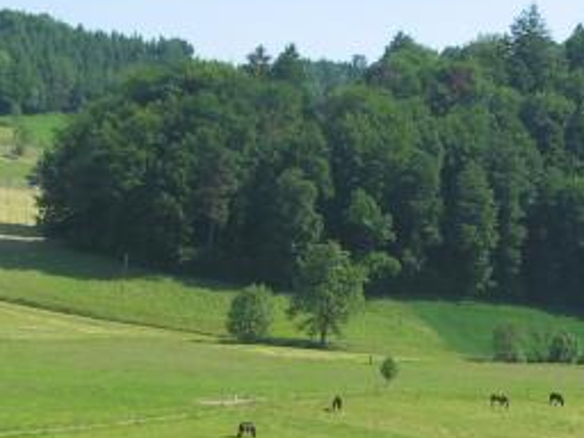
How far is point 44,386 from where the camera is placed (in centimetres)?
7217

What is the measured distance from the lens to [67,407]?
66514 millimetres

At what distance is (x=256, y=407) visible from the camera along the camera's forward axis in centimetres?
7087

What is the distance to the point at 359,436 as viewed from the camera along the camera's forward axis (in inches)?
2548

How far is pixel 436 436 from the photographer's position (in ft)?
217

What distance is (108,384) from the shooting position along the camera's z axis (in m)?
74.4

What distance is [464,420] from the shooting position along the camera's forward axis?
71.8 m

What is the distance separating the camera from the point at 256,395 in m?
74.7
